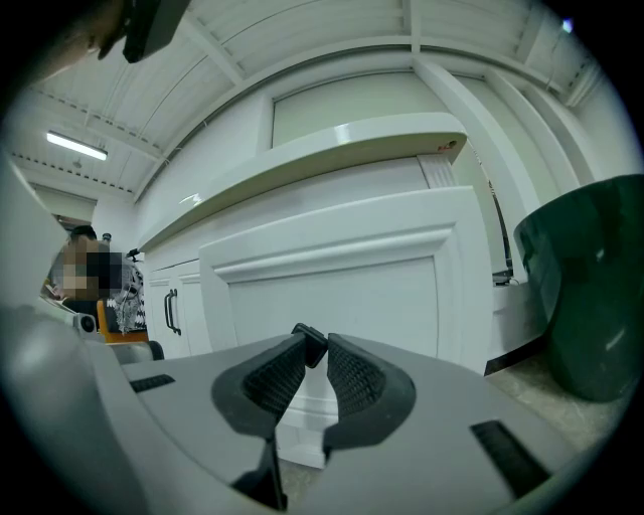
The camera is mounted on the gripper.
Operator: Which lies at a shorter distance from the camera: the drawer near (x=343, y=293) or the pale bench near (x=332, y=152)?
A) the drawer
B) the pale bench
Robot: A)
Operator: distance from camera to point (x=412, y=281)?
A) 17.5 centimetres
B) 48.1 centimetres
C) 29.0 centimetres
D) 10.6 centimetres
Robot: D)
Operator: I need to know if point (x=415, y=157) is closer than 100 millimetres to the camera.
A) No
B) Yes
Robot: A)
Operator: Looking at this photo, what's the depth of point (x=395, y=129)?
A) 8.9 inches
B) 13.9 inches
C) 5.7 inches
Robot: C)
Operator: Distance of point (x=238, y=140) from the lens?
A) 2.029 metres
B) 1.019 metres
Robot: B)
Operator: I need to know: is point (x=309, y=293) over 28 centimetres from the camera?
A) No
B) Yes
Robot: A)
